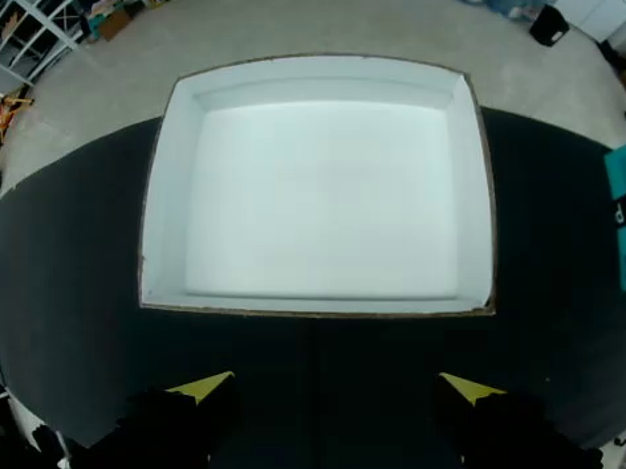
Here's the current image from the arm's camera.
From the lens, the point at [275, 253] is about 35.5 cm away.
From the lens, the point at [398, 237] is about 34.3 cm away.
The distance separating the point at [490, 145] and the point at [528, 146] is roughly 8.4 cm.
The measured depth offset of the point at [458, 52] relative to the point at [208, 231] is 10.6 cm.
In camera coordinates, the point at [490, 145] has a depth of 35.2 cm.
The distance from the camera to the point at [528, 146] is 34.5 cm.
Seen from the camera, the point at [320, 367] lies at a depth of 33.1 cm.
